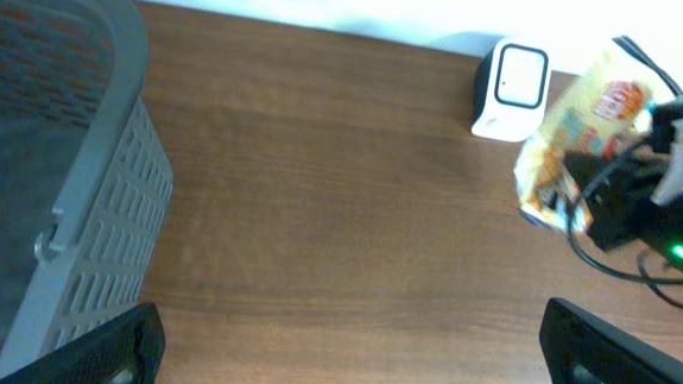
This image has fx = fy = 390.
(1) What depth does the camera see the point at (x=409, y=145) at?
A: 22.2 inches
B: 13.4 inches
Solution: A
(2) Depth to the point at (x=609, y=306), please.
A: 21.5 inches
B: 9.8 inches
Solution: A
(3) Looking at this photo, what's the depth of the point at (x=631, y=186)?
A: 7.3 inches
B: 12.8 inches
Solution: B
